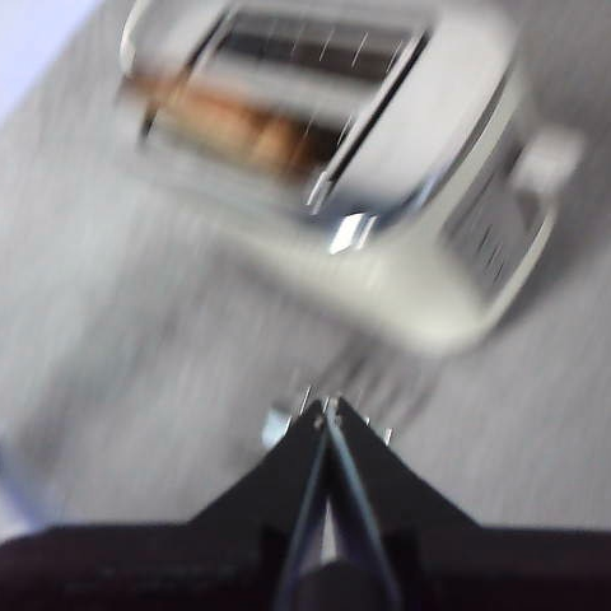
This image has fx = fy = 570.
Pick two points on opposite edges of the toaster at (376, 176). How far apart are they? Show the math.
True size: about 22.3 cm
Opposite edges: (156, 172), (566, 180)
Size in the image = sqrt((566 - 156)^2 + (180 - 172)^2) = 410 px
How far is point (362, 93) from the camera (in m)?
0.286
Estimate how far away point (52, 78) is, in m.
0.833
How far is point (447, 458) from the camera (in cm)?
37.8
